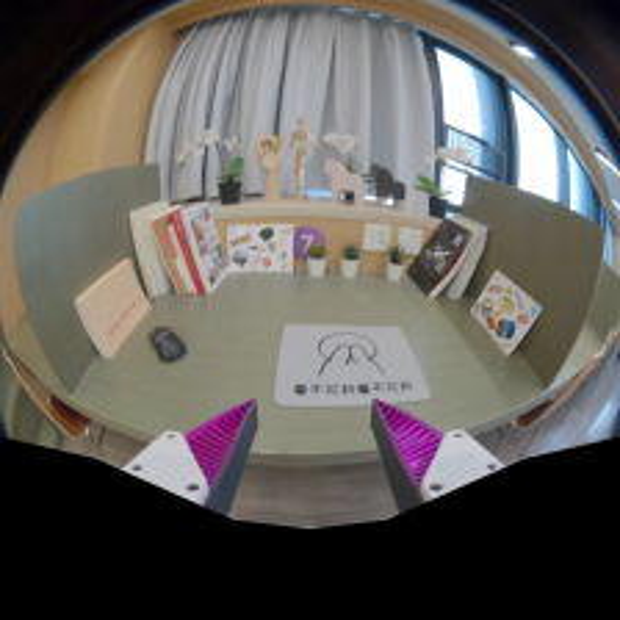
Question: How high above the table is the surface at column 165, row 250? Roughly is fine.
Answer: roughly 14 cm

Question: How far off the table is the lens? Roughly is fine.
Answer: roughly 31 cm

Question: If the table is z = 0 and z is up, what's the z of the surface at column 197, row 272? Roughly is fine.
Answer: roughly 7 cm

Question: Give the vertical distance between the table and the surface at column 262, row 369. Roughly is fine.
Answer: roughly 0 cm

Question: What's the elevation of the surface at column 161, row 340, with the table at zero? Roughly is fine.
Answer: roughly 4 cm

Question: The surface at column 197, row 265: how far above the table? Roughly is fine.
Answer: roughly 9 cm

